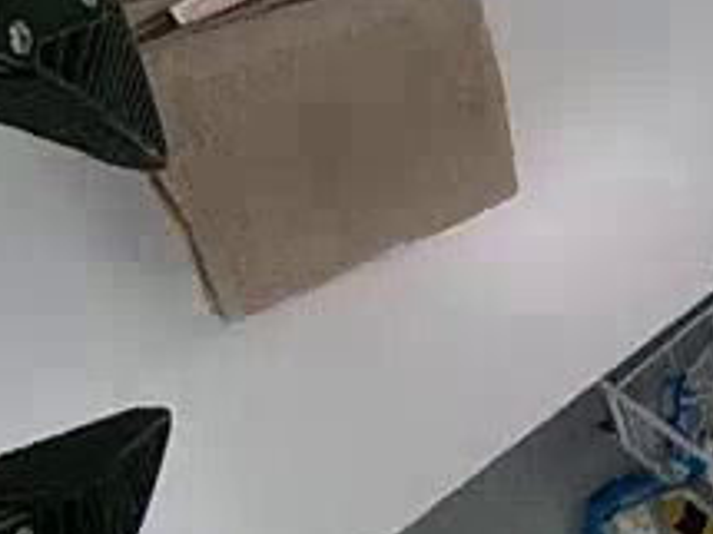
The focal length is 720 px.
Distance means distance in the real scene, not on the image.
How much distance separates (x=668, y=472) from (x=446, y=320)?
1533mm

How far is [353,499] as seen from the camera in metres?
0.480

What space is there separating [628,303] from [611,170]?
113mm

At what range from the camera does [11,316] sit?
34.5 cm

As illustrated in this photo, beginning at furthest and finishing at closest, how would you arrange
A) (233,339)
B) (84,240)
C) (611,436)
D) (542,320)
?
(611,436) → (542,320) → (233,339) → (84,240)

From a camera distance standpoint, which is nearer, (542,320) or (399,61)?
(399,61)

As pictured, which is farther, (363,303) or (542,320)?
(542,320)

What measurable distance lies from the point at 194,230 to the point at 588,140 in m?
0.266

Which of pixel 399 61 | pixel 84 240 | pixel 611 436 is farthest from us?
pixel 611 436

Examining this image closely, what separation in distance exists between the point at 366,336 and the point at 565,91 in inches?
7.45

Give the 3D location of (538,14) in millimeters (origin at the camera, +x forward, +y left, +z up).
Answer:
(396, -102, 141)

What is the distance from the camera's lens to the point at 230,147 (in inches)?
11.51

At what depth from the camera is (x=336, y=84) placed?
299mm

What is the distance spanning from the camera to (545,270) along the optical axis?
18.65 inches

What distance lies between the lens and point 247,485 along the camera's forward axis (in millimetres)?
438

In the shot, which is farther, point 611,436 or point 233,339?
point 611,436

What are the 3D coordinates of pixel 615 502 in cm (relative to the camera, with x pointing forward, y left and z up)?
(197.6, -74.0, -67.4)

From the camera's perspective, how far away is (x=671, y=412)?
5.446 feet

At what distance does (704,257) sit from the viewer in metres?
0.539

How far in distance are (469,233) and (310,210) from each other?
14.8 cm

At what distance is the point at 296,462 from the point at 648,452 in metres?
1.626

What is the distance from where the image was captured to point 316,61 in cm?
29.3

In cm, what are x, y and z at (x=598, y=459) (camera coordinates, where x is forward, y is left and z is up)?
(198.8, -69.4, -55.1)
